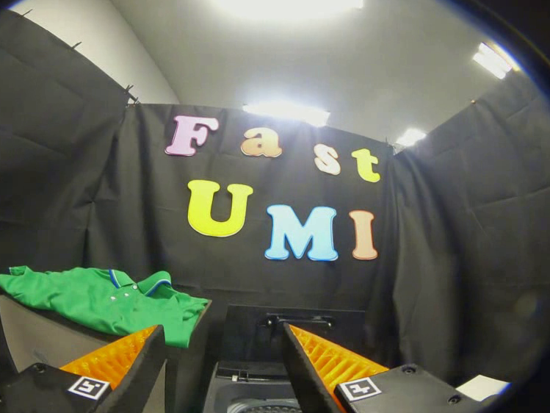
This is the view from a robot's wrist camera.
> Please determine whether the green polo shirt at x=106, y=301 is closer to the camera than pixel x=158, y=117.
yep
